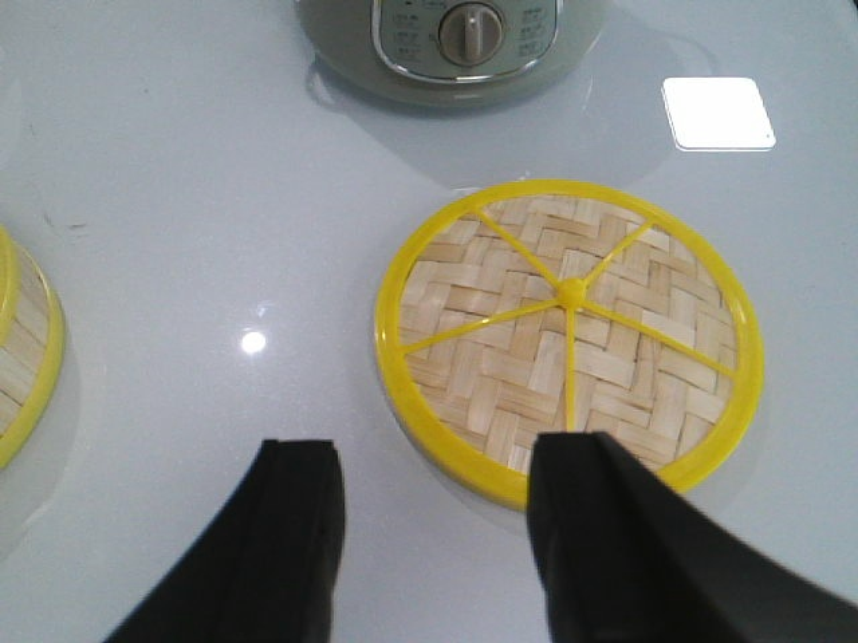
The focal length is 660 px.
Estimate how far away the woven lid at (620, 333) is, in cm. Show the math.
True size ≈ 21.9 cm
Edges: (378, 359), (754, 319)
Size in the image = sqrt((754 - 378)^2 + (359 - 319)^2) = 378 px
Depth = focal length * true size / size in the image = 660 * 21.9 / 378 = 38.2 cm
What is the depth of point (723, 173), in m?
0.475
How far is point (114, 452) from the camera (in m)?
0.364
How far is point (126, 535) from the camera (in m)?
0.340
